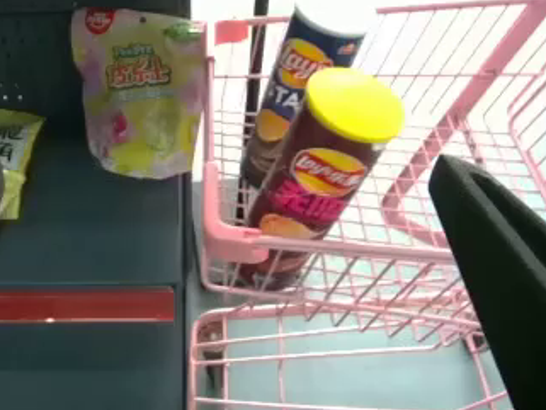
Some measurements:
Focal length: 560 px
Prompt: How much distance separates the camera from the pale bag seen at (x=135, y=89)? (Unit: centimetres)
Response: 64.9

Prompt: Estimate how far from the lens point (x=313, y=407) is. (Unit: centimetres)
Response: 108.6

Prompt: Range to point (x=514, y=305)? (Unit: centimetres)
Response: 9.9

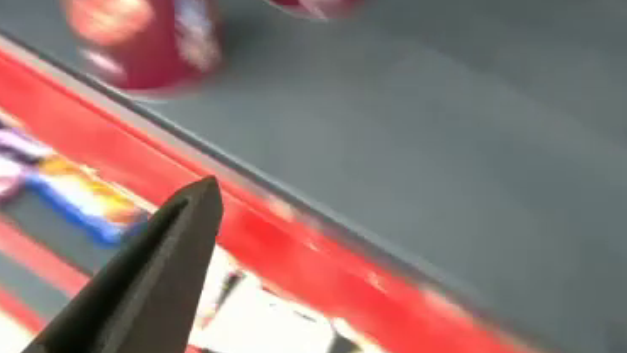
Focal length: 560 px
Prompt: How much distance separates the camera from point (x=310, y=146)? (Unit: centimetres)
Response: 26.8

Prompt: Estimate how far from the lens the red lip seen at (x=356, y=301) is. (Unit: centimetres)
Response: 24.0

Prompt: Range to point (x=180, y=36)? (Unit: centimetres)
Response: 26.8

